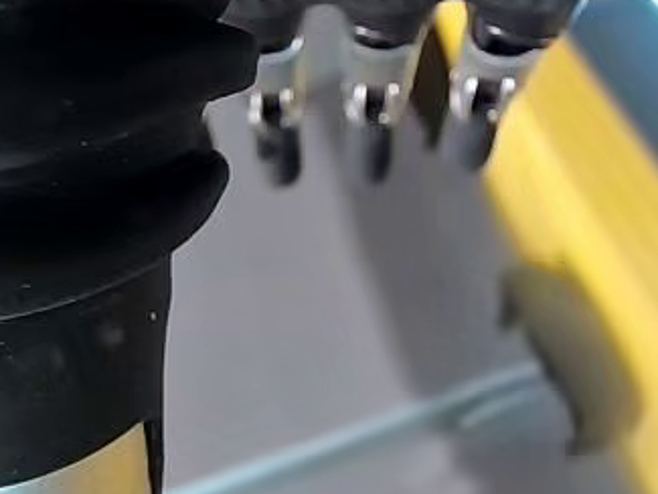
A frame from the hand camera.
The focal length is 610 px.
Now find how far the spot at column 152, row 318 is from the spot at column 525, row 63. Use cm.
About 11.7 centimetres apart.

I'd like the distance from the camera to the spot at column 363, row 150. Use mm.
204 millimetres or so.

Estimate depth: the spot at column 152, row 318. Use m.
0.083 metres, roughly.

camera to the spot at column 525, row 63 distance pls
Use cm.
About 15.6 centimetres from the camera.

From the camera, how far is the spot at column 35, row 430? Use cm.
It's about 7.7 centimetres away.

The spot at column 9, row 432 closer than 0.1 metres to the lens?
yes

